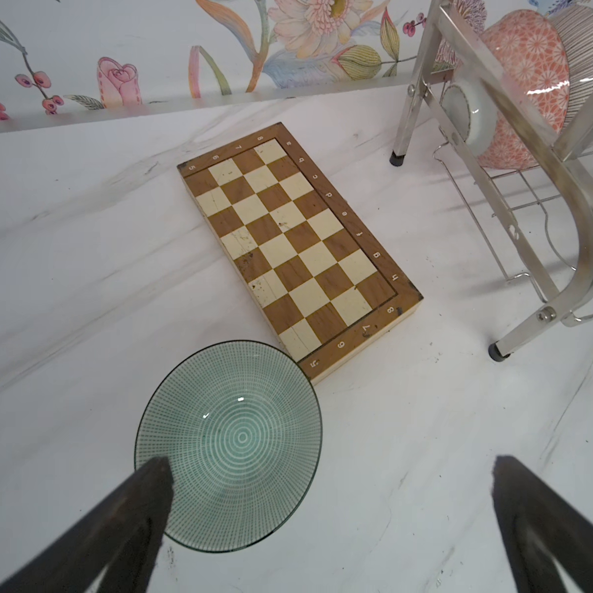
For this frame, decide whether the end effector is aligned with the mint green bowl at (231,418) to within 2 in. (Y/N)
N
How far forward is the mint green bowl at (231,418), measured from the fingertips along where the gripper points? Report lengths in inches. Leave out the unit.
4.9
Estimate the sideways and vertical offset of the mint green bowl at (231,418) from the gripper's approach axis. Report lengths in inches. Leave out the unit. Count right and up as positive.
[-3.0, -4.3]
